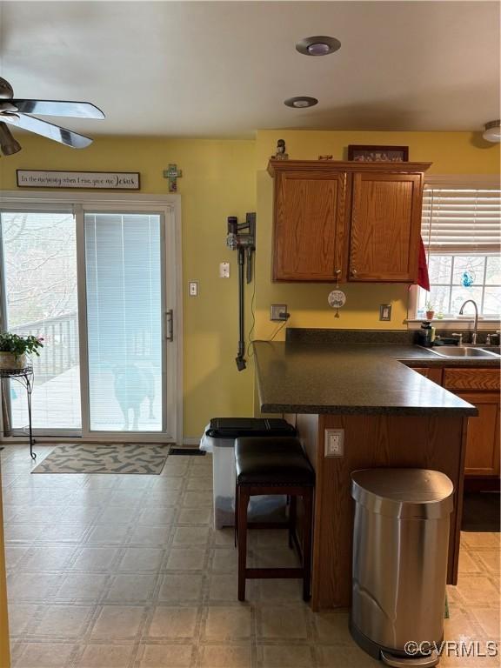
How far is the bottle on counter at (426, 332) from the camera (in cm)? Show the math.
Endpoints: (426, 320), (426, 347)
Physical size: about 19.6 cm
Apparent size = 347 - 320 = 27 px
Focal length: about 480 px
Distance from the camera = focal length * physical size / apparent size = 480 * 19.6 / 27 = 348.4 cm
